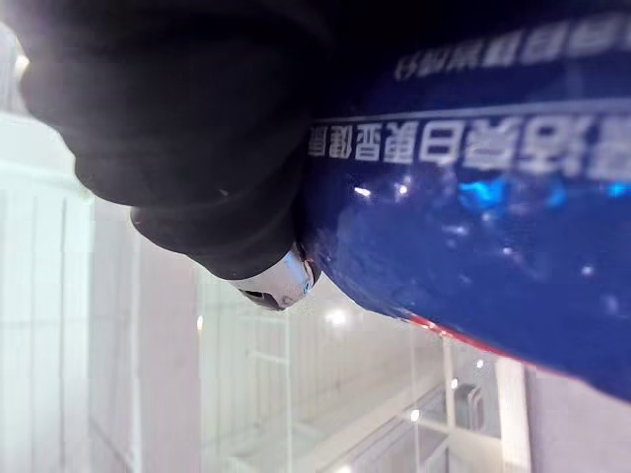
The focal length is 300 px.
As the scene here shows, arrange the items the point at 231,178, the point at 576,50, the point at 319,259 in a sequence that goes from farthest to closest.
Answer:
the point at 319,259 → the point at 231,178 → the point at 576,50

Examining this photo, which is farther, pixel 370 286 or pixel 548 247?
pixel 370 286

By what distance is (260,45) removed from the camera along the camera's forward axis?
0.156 feet

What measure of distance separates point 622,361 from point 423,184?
0.127 ft

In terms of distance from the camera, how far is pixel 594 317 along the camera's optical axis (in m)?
0.04

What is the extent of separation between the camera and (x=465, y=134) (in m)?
0.05

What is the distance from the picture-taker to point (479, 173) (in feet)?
0.16

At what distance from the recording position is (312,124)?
7.0cm

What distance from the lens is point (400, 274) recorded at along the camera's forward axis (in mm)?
64

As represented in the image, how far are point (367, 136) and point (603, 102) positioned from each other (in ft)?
0.12

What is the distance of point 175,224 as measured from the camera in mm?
67

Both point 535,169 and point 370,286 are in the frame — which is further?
point 370,286

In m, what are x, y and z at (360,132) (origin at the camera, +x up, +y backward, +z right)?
(0.024, -0.063, 0.011)

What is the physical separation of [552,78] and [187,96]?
0.05m

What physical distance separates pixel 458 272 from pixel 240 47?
2.04 inches

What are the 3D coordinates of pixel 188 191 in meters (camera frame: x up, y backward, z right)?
(0.011, -0.060, -0.024)

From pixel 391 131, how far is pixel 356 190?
1.4cm

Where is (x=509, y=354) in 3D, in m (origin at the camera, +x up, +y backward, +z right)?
(-0.019, -0.053, 0.036)

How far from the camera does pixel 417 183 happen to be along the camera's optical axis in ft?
0.18

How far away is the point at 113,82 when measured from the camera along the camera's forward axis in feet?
0.14

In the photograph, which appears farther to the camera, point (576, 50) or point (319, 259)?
point (319, 259)

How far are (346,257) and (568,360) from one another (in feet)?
0.15

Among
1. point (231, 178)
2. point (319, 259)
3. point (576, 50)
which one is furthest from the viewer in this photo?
point (319, 259)
